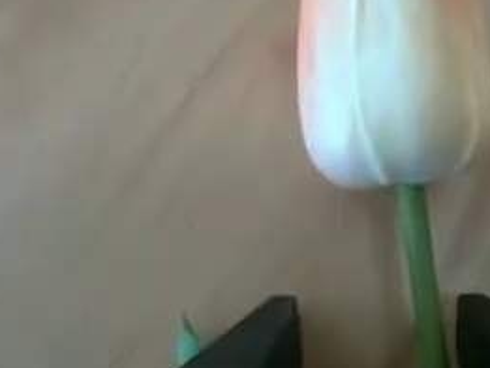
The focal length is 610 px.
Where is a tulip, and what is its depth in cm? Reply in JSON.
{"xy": [397, 76], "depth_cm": 8.3}
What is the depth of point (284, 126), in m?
0.114
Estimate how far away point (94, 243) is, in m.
0.108
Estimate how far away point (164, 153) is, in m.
0.111
